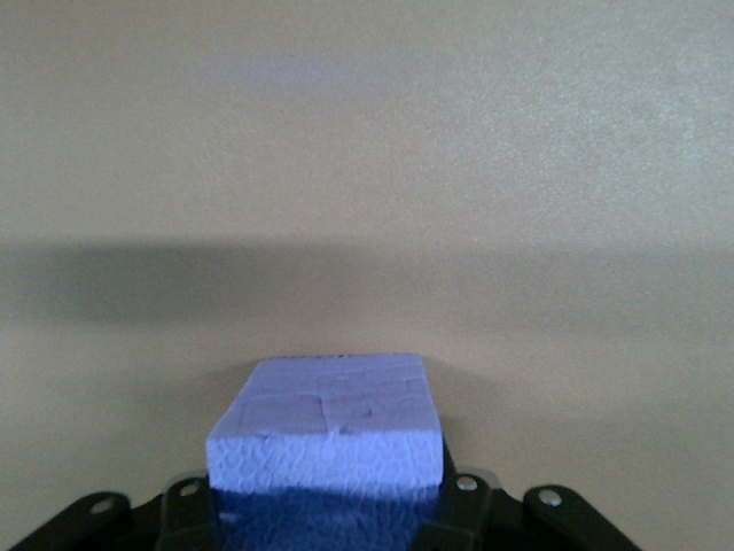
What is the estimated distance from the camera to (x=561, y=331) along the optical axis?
0.517 feet

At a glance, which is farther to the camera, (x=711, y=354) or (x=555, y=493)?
(x=711, y=354)

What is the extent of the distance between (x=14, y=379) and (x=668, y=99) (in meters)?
0.26

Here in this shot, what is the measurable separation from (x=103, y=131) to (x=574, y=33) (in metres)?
0.16

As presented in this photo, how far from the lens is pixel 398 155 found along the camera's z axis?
0.495ft

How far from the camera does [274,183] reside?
6.10 inches

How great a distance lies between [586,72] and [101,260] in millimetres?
181

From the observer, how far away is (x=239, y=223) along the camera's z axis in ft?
0.52

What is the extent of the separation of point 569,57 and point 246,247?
0.413 feet

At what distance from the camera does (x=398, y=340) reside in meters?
0.16

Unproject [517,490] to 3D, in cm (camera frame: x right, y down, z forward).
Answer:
(5.7, 8.2, 16.9)

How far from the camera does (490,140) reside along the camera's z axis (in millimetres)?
148

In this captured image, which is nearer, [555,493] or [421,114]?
[555,493]

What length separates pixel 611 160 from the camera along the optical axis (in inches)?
5.79

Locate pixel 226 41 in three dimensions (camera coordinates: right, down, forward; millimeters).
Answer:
(-48, -79, 148)

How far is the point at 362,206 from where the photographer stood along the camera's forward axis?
0.15 meters

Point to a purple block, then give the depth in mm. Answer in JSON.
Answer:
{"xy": [326, 425], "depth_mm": 113}

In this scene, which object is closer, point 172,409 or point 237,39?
point 237,39
